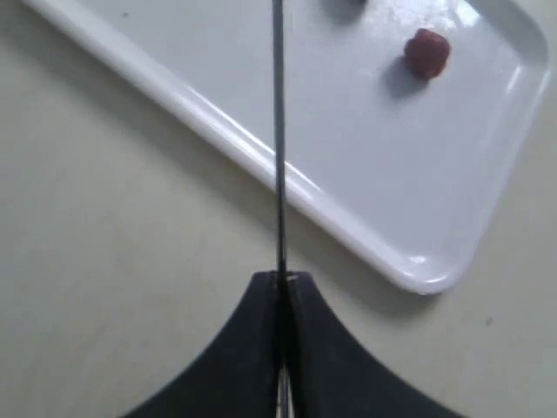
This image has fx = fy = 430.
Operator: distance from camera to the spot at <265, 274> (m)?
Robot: 0.113 m.
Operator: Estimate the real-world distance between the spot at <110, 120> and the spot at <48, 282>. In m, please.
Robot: 0.070 m.
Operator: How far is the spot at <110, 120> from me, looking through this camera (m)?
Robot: 0.186 m.
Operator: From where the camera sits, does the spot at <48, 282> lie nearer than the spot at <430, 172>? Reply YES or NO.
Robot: YES.
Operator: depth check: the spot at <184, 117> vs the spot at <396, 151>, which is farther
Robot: The spot at <396, 151>.
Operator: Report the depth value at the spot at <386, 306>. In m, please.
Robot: 0.209 m.
